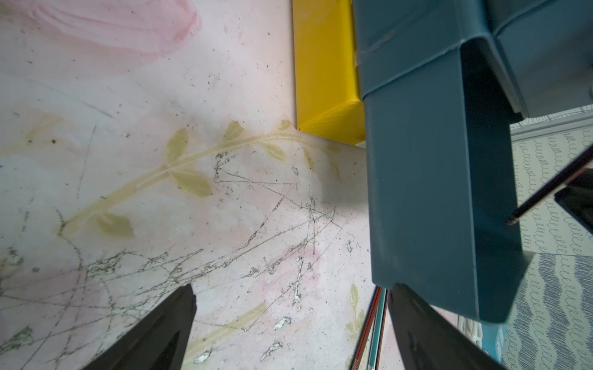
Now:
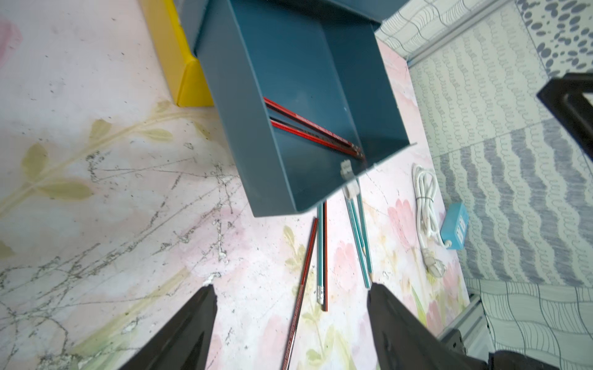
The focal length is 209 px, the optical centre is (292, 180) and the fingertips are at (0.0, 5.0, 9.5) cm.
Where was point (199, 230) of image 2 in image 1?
[284, 263]
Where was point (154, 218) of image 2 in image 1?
[252, 238]
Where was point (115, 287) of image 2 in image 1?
[202, 304]
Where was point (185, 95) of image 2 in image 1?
[314, 123]
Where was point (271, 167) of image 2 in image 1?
[449, 250]
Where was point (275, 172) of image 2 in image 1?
[456, 260]
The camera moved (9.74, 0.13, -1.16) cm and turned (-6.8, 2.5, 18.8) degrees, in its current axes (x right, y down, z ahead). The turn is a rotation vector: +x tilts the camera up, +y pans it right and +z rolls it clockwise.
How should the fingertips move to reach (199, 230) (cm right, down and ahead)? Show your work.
Match in image 1: (284, 263)
Lens distortion: small
Without the rotation = (284, 263) rotated by (6.8, -2.5, -18.8) degrees = (298, 236)
Parallax in x = 298 − 199 = 99 px
Pixels from centre = 298 − 292 = 6 px
Depth = (focal length × move right − pixels from centre × move ahead) ÷ parallax = (209 × 9.74 − 6 × (-1.16)) ÷ 99 = (2035.66 − (-6.96)) ÷ 99 = 2042.62 ÷ 99 = 20.6 cm
Right of the camera ≈ -9.2 cm
Down from the camera ≈ 4.7 cm
Offset = (right, down, depth) − fingertips = (-9.2, 4.7, 20.6) − (0.0, 5.0, 9.5) = (-9.2, -0.3, 11.1) cm
Is that point where the fingertips would close? no
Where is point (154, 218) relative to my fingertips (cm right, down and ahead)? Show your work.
Match in image 1: (252, 238)
Lens distortion: small
Without the rotation = (252, 238) rotated by (6.8, -2.5, -18.8) degrees = (260, 224)
Parallax in x = 260 − 154 = 106 px
Pixels from centre = 260 − 292 = -32 px
Depth = (focal length × move right − pixels from centre × move ahead) ÷ parallax = (209 × 9.74 − (-32) × (-1.16)) ÷ 106 = (2035.66 − 37.12) ÷ 106 = 1998.54 ÷ 106 = 18.9 cm
Right of the camera = (x − centre x) × depth ÷ focal length = (154 − 292) × 18.9 ÷ 209 = -12.5 cm
Down from the camera = (y − centre y) × depth ÷ focal length = (218 − 180) × 18.9 ÷ 209 = 3.4 cm
Offset = (right, down, depth) − fingertips = (-12.5, 3.4, 18.9) − (0.0, 5.0, 9.5) = (-12.5, -1.6, 9.4) cm
Is that point where the fingertips would close? no
